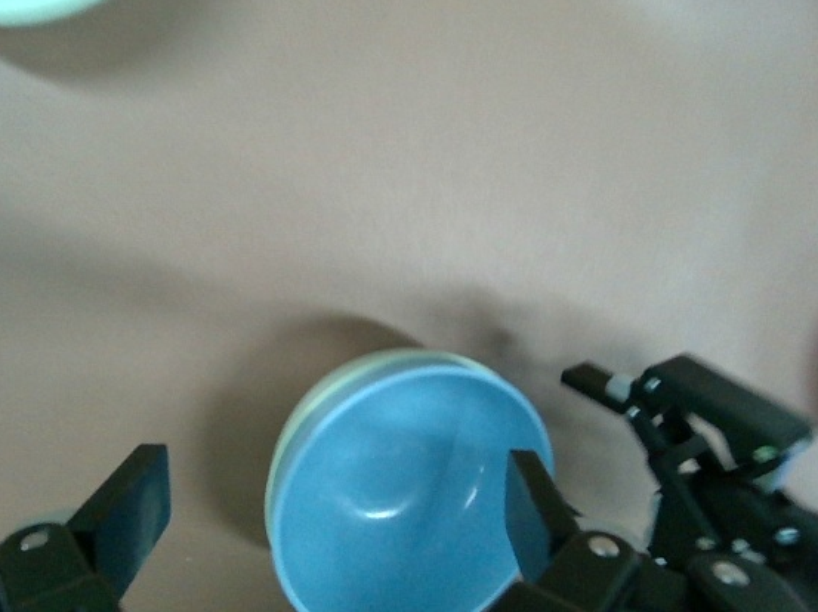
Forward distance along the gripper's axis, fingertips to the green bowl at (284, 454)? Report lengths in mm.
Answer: 71 millimetres
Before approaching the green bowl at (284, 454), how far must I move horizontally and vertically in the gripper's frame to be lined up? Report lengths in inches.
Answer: 1.1 inches to the left, 0.9 inches down
